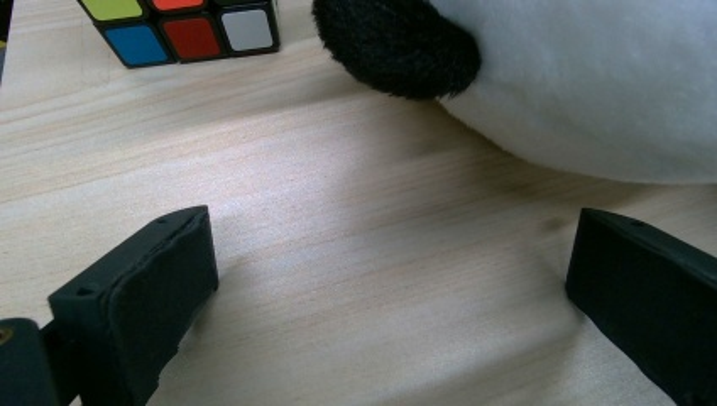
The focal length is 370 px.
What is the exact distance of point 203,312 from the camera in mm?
95

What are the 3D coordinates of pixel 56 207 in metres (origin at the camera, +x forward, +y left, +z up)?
(0.107, 0.089, -0.001)

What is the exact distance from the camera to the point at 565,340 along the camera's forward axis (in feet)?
0.30

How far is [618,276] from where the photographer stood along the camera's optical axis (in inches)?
2.88

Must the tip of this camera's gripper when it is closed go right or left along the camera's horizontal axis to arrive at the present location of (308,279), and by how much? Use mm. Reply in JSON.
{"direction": "left", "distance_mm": 24}

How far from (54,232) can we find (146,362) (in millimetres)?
68

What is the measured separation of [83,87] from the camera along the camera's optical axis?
0.415ft

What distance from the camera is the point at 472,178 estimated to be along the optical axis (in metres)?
0.11

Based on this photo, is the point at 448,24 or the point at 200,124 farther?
the point at 200,124

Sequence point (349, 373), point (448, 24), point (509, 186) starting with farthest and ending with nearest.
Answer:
point (509, 186)
point (349, 373)
point (448, 24)

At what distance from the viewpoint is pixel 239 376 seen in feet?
0.29

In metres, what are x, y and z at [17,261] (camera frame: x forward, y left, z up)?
(0.100, 0.093, -0.016)

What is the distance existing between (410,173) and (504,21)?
0.189 ft

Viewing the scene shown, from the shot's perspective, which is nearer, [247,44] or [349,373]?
[349,373]

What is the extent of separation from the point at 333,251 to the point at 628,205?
88mm

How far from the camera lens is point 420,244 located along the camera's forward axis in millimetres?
103

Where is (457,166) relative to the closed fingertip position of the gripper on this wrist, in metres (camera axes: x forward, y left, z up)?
(0.002, -0.021, 0.018)

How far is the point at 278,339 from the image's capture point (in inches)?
3.62

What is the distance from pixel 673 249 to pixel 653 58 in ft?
0.12

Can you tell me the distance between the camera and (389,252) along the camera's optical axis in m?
0.10

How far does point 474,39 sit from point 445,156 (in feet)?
0.17

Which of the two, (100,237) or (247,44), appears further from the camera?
(247,44)

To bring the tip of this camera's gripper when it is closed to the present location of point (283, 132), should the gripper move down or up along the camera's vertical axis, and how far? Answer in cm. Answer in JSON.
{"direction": "up", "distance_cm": 2.9}

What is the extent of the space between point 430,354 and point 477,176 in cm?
5.4

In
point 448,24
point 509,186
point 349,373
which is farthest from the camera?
point 509,186

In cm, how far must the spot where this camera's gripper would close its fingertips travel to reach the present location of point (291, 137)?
4.2

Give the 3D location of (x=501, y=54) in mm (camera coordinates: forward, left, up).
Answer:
(64, -25, 26)
